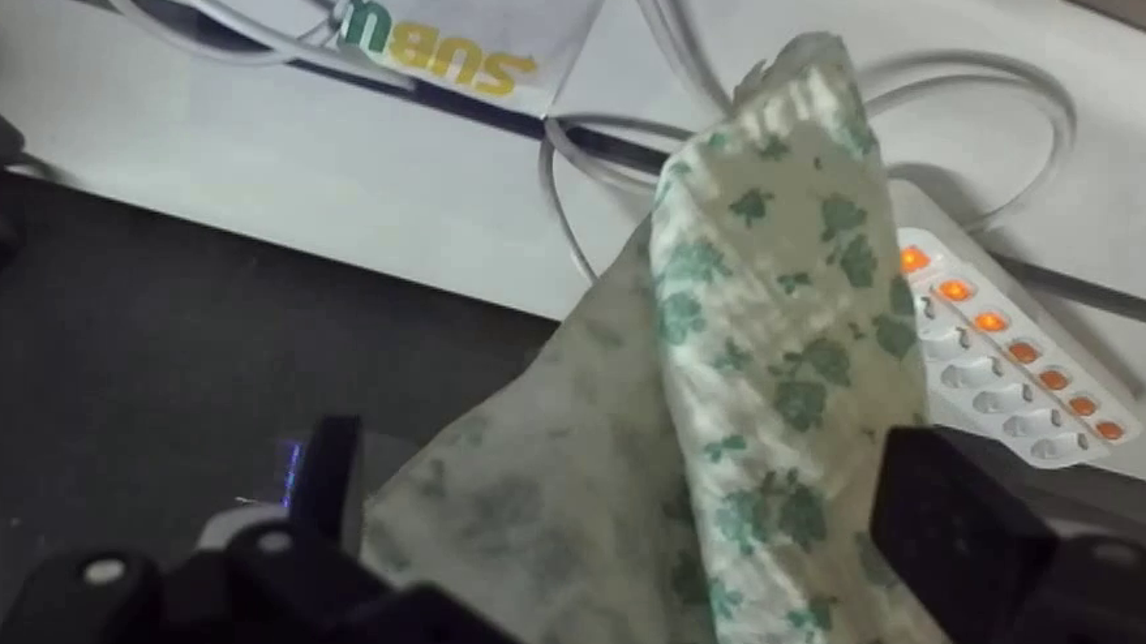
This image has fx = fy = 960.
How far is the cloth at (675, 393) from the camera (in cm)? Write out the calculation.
True span ~ 11.6 cm
Endpoints: (450, 427), (920, 358)
Span in pixels = sqrt((920 - 450)**2 + (427 - 358)**2) = 475 px
Depth = focal length * true span / span in pixels = 960 * 11.6 / 475 = 23.4 cm
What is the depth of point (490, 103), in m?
0.52
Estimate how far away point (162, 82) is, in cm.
55.6
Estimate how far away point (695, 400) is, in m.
0.21
